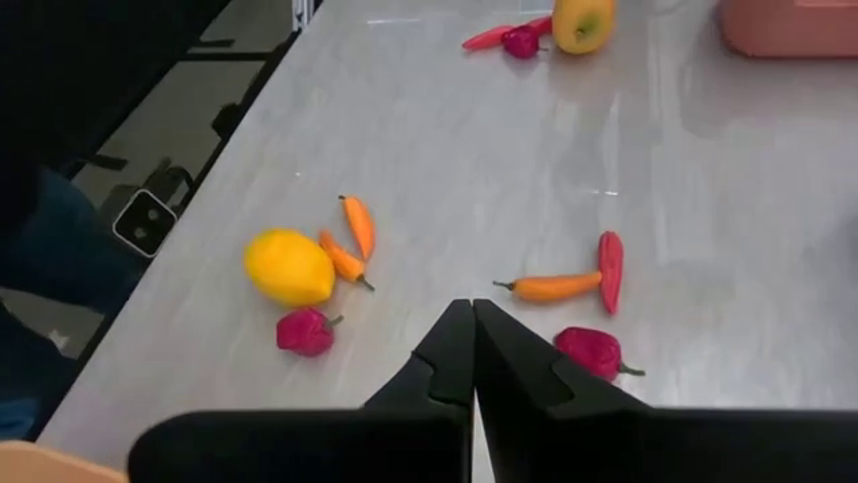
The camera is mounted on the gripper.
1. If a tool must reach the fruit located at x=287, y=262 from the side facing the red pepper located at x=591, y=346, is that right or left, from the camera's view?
right
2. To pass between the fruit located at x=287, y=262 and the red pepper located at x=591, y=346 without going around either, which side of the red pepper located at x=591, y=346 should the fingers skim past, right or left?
left
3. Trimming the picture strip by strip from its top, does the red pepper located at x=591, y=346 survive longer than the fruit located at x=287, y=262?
yes
